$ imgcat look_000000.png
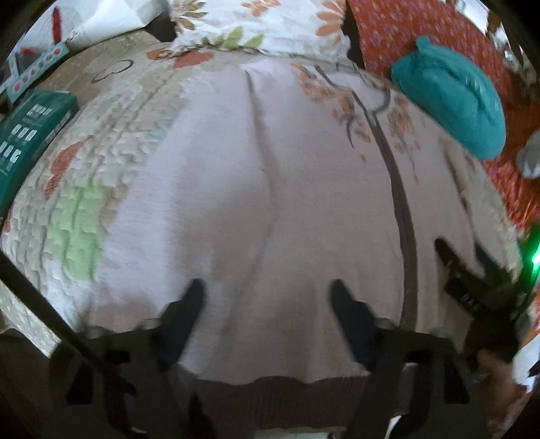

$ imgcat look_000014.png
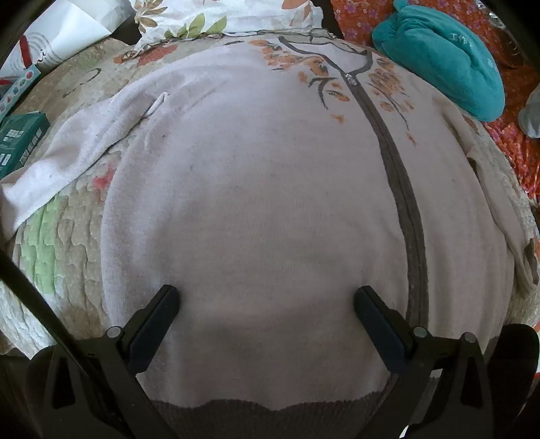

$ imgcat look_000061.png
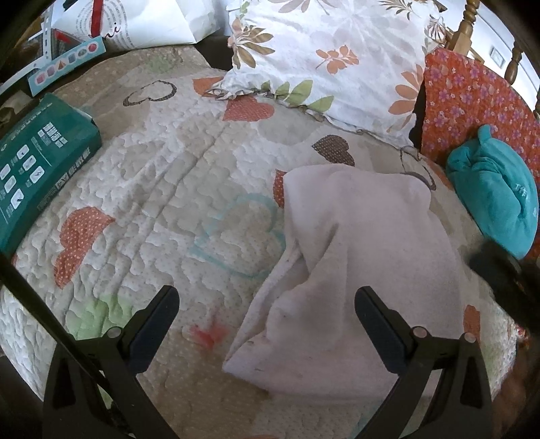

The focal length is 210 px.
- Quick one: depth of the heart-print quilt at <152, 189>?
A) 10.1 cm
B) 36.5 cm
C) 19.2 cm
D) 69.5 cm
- C
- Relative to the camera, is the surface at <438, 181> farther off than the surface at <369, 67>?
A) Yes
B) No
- A
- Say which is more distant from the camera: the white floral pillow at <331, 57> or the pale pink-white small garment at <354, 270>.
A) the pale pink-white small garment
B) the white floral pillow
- B
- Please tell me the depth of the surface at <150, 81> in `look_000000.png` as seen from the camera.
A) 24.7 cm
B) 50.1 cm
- A
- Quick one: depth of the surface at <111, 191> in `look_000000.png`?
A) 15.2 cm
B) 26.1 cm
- A
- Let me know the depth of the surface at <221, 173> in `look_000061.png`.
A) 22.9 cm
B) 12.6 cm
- A
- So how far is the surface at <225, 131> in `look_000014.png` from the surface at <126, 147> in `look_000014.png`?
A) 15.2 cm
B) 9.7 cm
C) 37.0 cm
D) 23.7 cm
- B
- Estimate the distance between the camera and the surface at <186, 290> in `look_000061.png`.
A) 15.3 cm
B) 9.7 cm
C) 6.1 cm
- A
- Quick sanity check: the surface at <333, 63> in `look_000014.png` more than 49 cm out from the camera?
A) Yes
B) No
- B
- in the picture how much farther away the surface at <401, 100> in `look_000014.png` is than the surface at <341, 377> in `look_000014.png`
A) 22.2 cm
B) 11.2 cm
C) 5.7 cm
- B
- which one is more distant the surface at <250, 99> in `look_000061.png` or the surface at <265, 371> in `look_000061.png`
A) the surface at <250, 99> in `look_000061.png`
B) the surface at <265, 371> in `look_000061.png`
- A
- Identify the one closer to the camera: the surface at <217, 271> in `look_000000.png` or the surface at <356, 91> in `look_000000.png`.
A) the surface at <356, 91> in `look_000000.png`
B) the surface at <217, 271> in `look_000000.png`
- B
